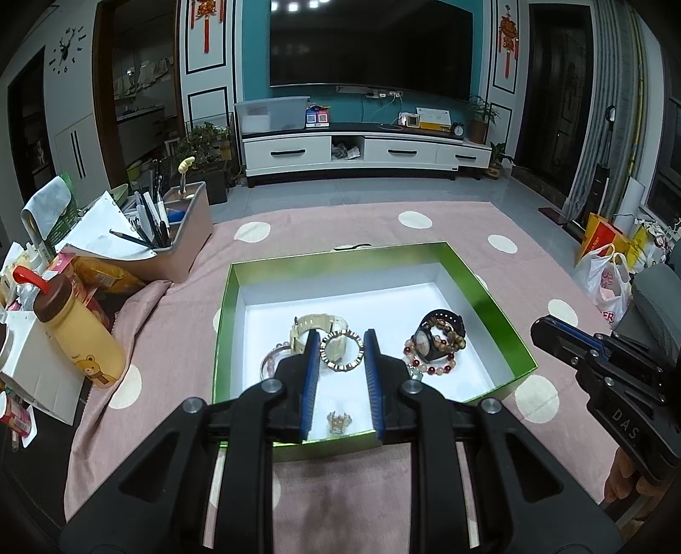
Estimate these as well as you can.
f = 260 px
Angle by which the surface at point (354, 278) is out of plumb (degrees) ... 3
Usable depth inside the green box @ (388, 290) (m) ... 0.069
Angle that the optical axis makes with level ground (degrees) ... 42
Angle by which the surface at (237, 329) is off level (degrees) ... 88
